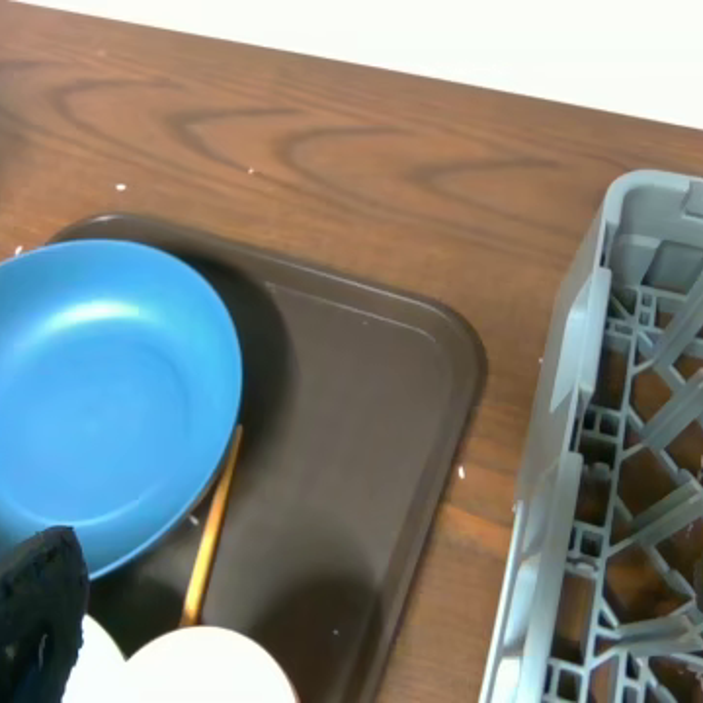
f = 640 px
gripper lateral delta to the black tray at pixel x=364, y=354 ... 1.3 cm to the left
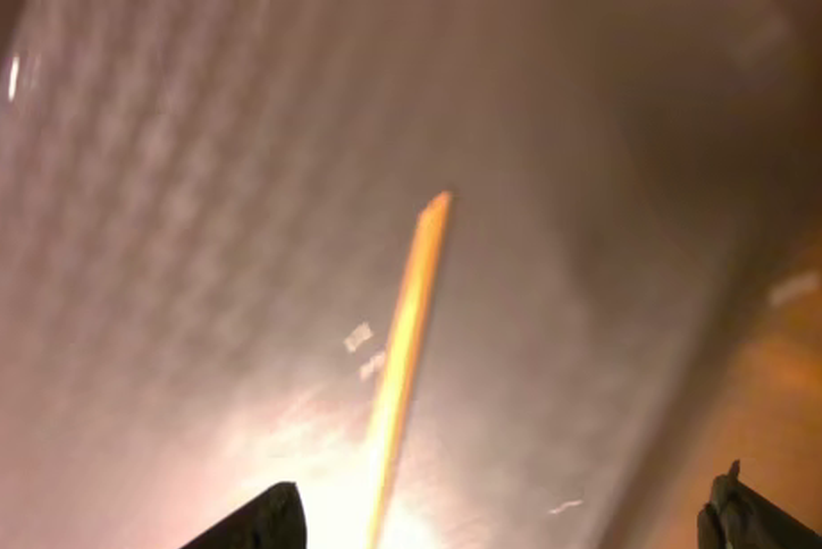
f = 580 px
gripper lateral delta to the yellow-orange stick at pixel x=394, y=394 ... 3.7 cm to the left
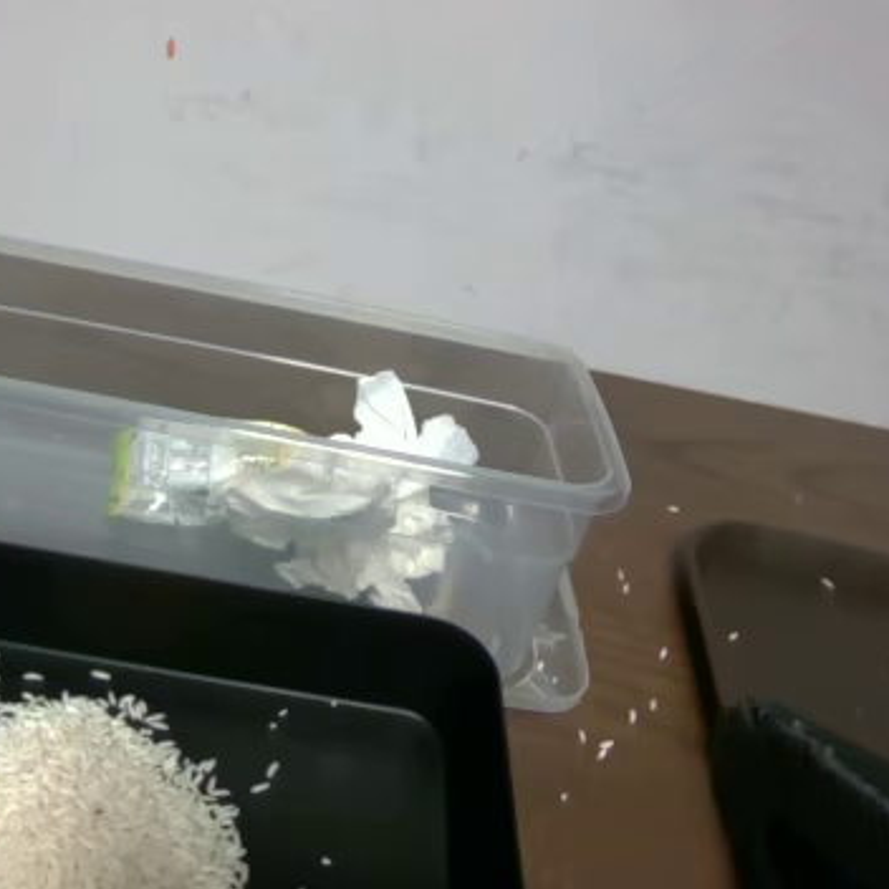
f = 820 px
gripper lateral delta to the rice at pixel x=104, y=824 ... 7.0 cm to the left
